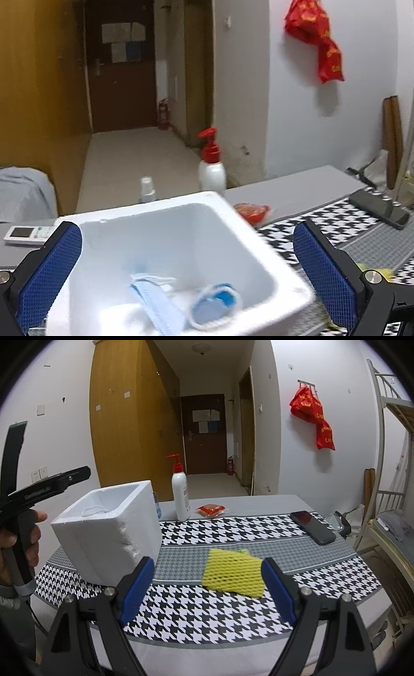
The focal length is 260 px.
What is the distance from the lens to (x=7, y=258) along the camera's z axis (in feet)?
1.125

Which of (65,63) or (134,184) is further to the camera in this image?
(134,184)

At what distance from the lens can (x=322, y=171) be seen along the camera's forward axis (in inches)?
27.88

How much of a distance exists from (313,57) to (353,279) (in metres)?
1.664

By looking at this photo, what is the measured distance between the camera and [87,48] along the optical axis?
3098 mm

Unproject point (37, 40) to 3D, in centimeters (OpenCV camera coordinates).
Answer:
(-87.1, -65.1, 98.0)

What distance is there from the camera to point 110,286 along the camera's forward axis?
0.263 meters

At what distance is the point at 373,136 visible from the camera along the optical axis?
195.0cm

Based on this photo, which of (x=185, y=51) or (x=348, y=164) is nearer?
(x=348, y=164)

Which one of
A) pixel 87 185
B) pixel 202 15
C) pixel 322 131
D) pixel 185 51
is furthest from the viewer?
pixel 185 51

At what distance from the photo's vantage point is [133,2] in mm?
3057

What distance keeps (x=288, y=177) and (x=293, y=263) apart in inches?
12.71

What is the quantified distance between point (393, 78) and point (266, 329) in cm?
258.8

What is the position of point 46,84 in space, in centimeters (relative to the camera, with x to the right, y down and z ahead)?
(-92.8, -47.0, 120.6)

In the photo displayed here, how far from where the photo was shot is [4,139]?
1061mm

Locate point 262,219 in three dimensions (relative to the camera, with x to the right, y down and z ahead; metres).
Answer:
(0.108, 0.101, 0.483)

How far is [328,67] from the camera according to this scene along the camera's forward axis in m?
1.394

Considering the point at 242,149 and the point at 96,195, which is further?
the point at 96,195

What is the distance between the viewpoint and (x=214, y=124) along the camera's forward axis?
2245 mm

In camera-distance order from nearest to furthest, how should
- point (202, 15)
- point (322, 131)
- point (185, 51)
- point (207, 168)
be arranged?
point (207, 168), point (322, 131), point (202, 15), point (185, 51)

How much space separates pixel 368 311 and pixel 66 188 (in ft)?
5.877

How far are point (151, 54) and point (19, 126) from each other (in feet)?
9.316

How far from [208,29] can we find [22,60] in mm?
1667
